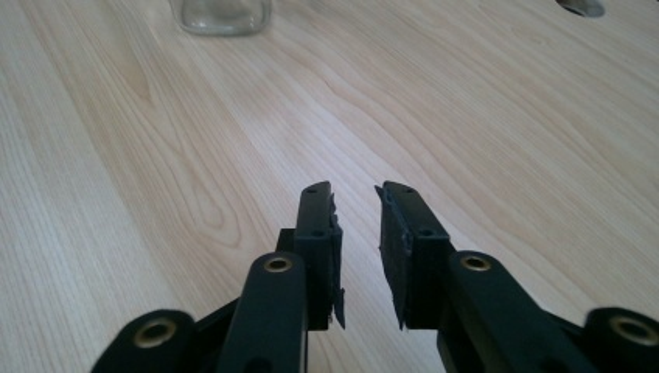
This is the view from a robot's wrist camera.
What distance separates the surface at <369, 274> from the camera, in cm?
roughly 16.9 cm
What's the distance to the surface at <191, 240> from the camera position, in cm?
roughly 17.0 cm
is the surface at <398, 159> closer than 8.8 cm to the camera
no
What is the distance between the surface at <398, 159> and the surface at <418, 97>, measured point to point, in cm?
roughly 6.0 cm
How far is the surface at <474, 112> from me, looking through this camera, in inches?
roughly 9.4 in
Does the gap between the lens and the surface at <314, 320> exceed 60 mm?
yes
